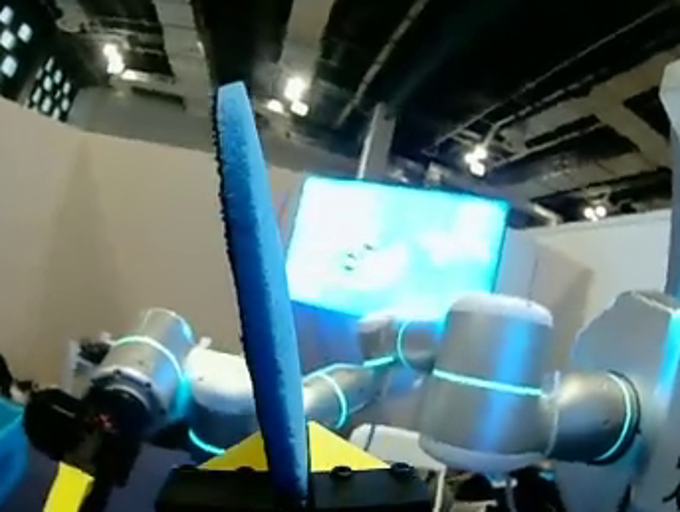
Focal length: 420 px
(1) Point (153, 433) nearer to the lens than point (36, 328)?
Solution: Yes.
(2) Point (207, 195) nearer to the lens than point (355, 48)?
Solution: Yes.
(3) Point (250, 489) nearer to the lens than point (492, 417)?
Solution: Yes.
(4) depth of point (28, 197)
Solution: 2.08 m.
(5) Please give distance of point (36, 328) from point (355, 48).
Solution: 5.54 m.
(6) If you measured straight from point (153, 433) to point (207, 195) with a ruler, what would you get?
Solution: 2.14 m.
